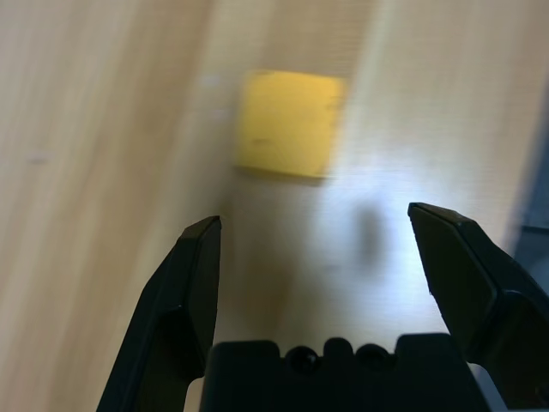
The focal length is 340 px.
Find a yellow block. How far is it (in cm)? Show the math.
Location: (290, 109)
Edges: (281, 173), (296, 73)
Size in the image = √((296 - 281)² + (173 - 73)²) = 101 px
Physical size ≈ 4.8 cm
Depth = focal length · physical size / size in the image = 340 · 4.8 / 101 = 16.2 cm
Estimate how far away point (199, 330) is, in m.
0.084
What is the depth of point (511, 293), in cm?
7.2
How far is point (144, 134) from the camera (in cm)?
17.6
